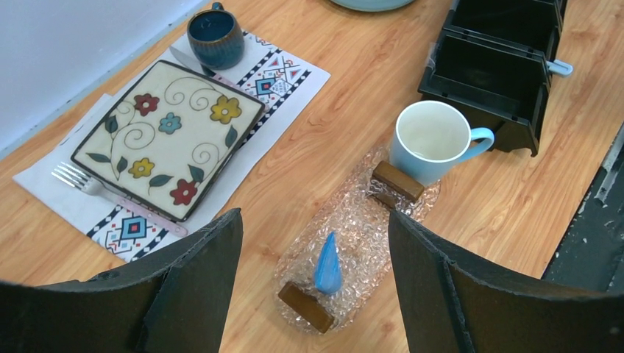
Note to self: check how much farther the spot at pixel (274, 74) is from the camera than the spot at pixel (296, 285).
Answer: 0.207 m
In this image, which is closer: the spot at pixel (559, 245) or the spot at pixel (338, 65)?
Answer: the spot at pixel (559, 245)
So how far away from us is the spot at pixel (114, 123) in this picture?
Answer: 0.481 m
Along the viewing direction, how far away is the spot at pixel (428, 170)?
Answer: 0.355 m
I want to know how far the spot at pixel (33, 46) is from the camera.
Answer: 0.460 m
